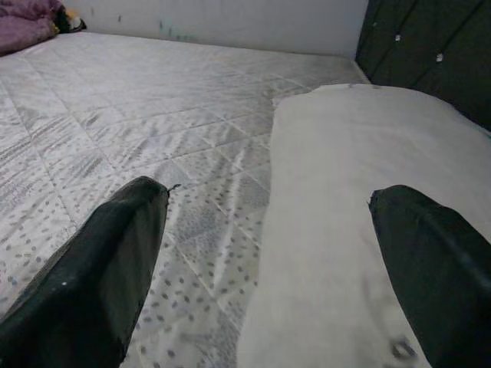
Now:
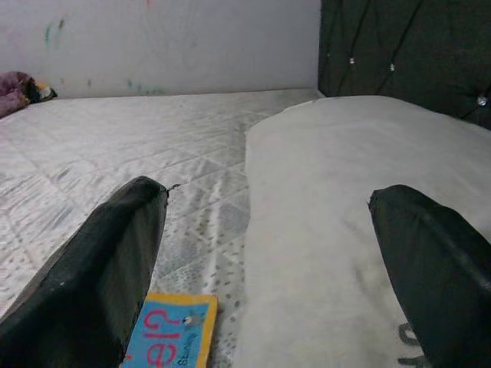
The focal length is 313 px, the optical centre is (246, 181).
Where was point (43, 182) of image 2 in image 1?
[74, 126]
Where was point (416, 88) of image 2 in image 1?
[460, 87]
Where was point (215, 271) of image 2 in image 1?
[230, 243]
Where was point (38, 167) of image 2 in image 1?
[69, 109]
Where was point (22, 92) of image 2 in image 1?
[52, 20]
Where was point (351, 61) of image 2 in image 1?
[397, 38]
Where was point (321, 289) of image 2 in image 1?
[329, 294]
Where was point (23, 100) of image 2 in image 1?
[53, 28]
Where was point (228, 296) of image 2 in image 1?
[239, 269]
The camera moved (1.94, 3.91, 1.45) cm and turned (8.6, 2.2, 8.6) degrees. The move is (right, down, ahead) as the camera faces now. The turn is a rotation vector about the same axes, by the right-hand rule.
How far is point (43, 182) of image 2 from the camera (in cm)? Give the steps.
Same point in image 1: (74, 126)
Lens distortion: small
With the camera's turn undone = (74, 126) rotated by (-8.6, -2.2, -8.6) degrees = (57, 200)
Shift in y = 200 - 182 = 18 px
Pixels from centre = 200 - 181 = 19 px
Depth = (focal length * move down - pixels from centre * move ahead) / shift = (313 * 3.91 - 19 * 1.45) / 18 = (1223.83 - 27.55) / 18 = 1196.28 / 18 = 66.5 cm
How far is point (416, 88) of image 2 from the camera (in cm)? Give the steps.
Same point in image 1: (460, 87)
Lens distortion: small
With the camera's turn undone = (460, 87) rotated by (-8.6, -2.2, -8.6) degrees = (423, 110)
Shift in y = 110 - 88 = 22 px
Pixels from centre = 110 - 181 = -71 px
Depth = (focal length * move down - pixels from centre * move ahead) / shift = (313 * 3.91 - (-71) * 1.45) / 22 = (1223.83 - (-102.95)) / 22 = 1326.78 / 22 = 60.3 cm
